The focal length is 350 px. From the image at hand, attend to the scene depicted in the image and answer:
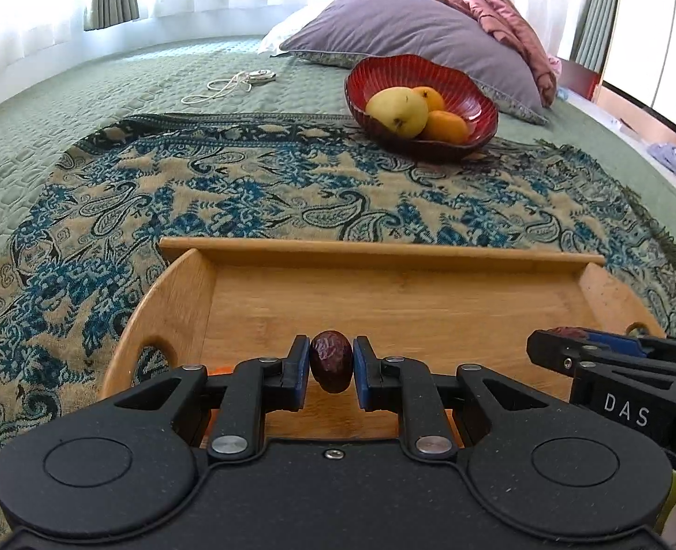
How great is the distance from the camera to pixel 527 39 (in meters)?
0.691

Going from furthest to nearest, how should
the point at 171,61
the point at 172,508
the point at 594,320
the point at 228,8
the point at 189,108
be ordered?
1. the point at 228,8
2. the point at 171,61
3. the point at 189,108
4. the point at 594,320
5. the point at 172,508

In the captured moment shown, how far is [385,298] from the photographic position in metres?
0.226

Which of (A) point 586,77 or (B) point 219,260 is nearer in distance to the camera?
(B) point 219,260

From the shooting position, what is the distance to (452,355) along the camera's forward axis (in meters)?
0.198

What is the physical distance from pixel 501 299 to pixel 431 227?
9.6 cm

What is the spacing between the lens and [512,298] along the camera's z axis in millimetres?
235

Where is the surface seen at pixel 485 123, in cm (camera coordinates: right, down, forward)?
(20.6, -20.9, 42.0)

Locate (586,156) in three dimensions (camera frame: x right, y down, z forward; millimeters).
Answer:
(455, -209, 488)

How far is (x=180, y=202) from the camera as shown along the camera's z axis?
28.9 cm

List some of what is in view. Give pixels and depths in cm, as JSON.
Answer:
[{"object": "dark brown date", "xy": [331, 360], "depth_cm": 14.1}, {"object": "wooden tray", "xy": [396, 301], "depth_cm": 22.4}, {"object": "blue paisley cloth", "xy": [266, 189], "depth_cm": 31.2}, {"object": "purple pillow", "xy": [410, 31], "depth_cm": 67.0}, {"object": "red bowl", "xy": [480, 105], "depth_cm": 43.4}]

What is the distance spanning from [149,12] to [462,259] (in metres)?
1.676

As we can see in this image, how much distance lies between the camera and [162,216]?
0.269m

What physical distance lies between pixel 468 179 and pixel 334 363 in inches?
12.85

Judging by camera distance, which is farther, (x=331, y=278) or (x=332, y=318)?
(x=331, y=278)

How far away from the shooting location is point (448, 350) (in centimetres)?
20.1

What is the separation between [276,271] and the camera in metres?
0.229

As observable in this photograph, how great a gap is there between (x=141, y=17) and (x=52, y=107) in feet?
2.974
